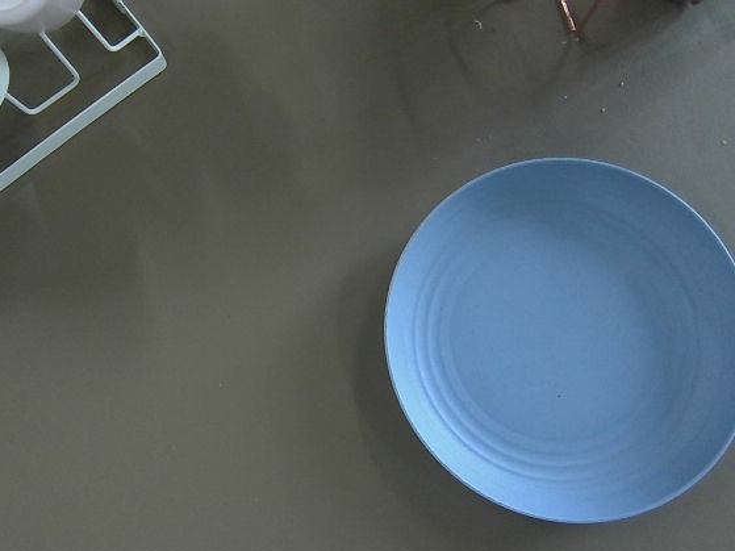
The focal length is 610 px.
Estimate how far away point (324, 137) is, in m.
0.427
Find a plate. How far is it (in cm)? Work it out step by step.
Position in the image: (560, 312)
Edges: (560, 158), (560, 521)
Span in the image = 521 - 158 = 363 px
Physical span ~ 22.4 cm
Depth = focal length * physical span / span in the image = 610 * 22.4 / 363 = 37.6 cm
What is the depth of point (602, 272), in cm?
40.3
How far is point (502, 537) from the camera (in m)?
0.385
